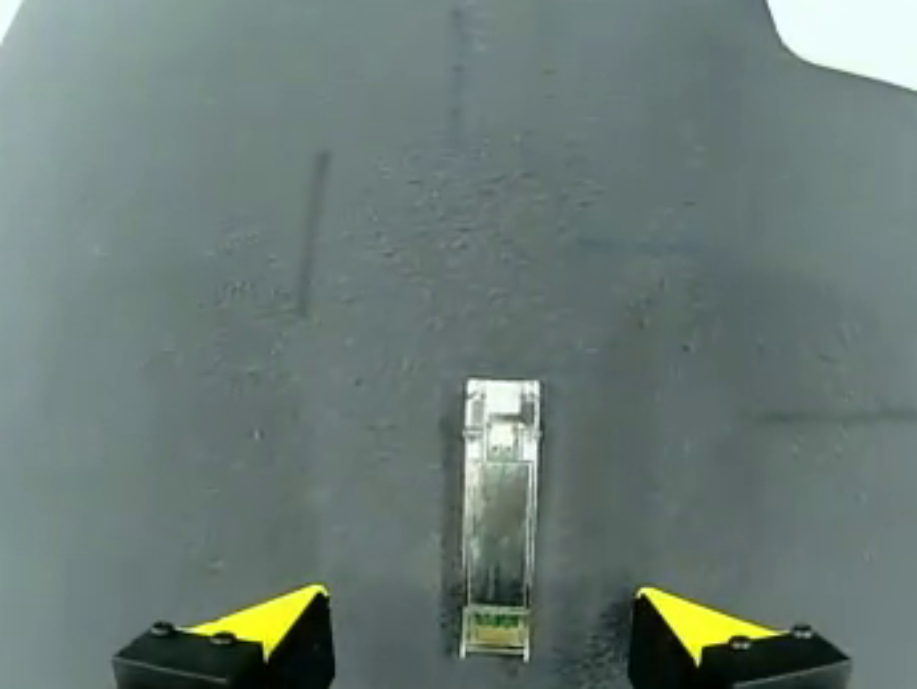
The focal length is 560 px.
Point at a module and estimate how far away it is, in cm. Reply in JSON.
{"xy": [495, 514], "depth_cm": 11.0}
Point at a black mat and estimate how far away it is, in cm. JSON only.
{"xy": [649, 222], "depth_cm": 11.8}
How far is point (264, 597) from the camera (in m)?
0.114
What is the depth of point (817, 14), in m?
0.118
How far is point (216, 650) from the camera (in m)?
0.071
